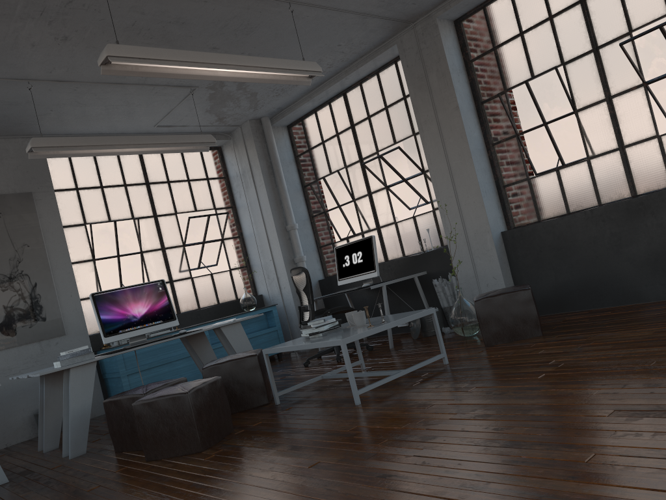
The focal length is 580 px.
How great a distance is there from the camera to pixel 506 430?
2567 millimetres

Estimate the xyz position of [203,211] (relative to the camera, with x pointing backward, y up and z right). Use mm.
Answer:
(-37959, 3563, -8500)

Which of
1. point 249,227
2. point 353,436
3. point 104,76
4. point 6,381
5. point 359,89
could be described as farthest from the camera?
point 249,227

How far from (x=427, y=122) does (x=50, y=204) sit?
433cm

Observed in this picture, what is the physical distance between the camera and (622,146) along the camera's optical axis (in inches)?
198

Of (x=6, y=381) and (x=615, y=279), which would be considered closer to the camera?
(x=615, y=279)

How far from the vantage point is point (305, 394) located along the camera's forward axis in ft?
15.4

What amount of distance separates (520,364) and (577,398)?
3.32 ft

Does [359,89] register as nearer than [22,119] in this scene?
No

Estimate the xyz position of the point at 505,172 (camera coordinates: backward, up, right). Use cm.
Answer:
(-593, 96, 177)

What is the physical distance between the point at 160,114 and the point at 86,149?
1.75 meters

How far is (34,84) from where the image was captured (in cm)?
533

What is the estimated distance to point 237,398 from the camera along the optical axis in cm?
459

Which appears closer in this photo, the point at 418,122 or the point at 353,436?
the point at 353,436

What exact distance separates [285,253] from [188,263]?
1.34 meters

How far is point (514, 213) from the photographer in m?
5.93

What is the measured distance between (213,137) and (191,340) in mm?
2192

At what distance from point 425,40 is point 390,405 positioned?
4.07 meters

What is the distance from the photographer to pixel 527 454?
7.30ft

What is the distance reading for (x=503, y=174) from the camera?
5.95 metres

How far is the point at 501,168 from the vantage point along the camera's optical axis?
5.96m

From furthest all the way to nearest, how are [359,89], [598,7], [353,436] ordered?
[359,89], [598,7], [353,436]

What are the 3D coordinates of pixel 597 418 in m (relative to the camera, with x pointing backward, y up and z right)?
(-2.43, -0.64, 1.11)
